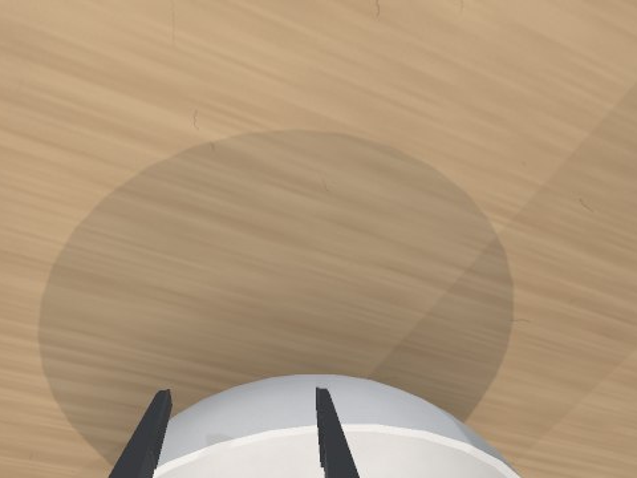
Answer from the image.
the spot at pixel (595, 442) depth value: 0.269 m.
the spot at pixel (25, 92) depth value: 0.146 m.
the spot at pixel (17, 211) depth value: 0.163 m.
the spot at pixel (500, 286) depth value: 0.210 m.
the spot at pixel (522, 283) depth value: 0.211 m.
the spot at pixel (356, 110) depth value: 0.165 m.
